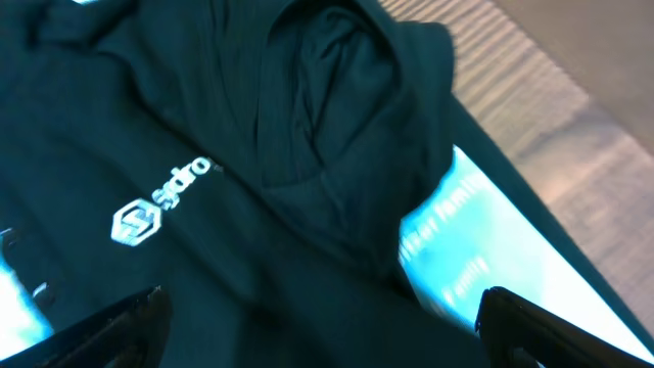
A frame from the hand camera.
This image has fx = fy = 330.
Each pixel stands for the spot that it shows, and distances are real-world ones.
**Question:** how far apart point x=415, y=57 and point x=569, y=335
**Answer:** Approx. 157 millimetres.

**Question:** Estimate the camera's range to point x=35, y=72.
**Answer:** Approx. 188 millimetres.

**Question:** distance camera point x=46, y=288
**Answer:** Approx. 170 millimetres.

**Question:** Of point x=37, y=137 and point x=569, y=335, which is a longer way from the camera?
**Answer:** Point x=37, y=137.

